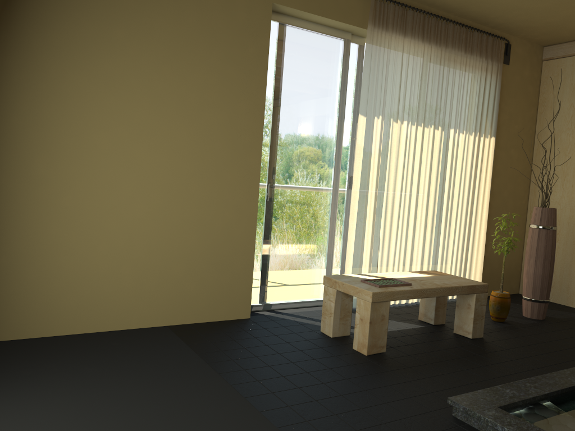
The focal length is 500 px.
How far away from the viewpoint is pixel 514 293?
5.39 metres

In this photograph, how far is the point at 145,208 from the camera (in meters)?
3.24

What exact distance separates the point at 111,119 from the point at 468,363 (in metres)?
2.67

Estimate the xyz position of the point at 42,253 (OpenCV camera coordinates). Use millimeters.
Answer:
(-1448, 269, 2948)

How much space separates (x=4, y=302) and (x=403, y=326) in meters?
2.70

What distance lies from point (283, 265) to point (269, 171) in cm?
77

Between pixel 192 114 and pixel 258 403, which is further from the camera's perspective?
pixel 192 114

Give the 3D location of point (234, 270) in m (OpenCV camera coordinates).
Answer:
(-0.38, 0.45, 3.61)

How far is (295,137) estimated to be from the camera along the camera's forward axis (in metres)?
3.98

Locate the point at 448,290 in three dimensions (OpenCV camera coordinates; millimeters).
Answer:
(1108, 567, 3417)

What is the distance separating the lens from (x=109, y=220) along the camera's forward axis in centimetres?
313

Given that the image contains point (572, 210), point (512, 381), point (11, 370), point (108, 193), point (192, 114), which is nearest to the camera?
point (11, 370)

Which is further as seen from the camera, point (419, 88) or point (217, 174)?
point (419, 88)

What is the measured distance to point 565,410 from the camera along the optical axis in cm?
247

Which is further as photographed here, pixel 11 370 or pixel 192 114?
pixel 192 114

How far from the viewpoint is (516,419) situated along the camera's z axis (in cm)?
217

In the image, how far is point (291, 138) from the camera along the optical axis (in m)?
3.96

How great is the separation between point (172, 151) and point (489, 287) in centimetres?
361

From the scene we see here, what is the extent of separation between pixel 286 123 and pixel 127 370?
2174mm

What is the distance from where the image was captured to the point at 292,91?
12.9 ft

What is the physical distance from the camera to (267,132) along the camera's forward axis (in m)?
3.85

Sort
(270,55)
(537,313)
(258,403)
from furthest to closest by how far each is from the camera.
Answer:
1. (537,313)
2. (270,55)
3. (258,403)

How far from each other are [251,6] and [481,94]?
8.15 ft
